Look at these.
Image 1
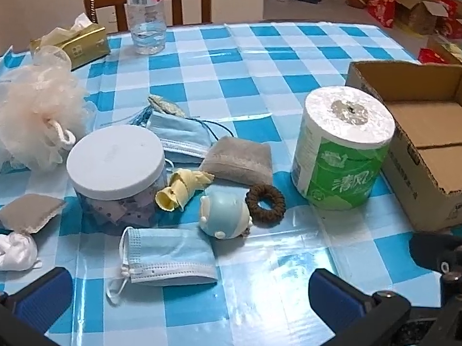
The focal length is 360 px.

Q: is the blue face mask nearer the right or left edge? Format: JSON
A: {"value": "left"}
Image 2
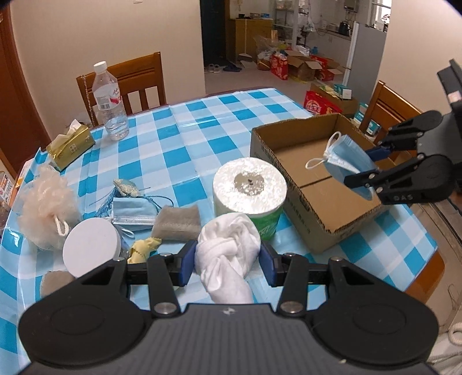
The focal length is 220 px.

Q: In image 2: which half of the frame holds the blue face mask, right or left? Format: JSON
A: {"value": "right"}
